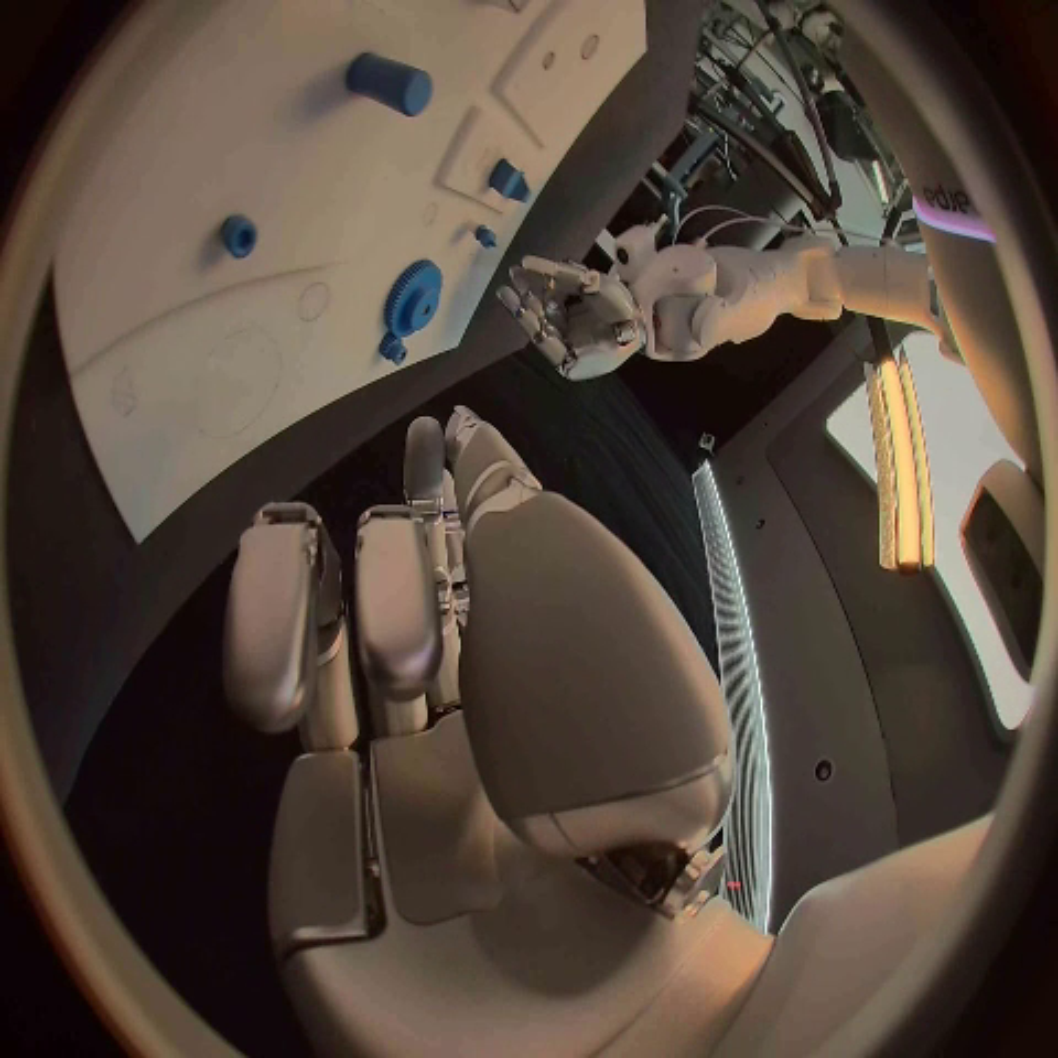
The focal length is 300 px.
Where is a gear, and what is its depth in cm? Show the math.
Position in the image: (415, 294)
Edges: (390, 334), (436, 266)
Apparent span = sqrt((436 - 390)^2 + (334 - 266)^2) = 82 px
Actual span: about 6.1 cm
Depth = focal length * actual span / apparent span = 300 * 6.1 / 82 = 22.3 cm
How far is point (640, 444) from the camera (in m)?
2.133
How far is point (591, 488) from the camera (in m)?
1.366
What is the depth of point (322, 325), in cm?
15.7
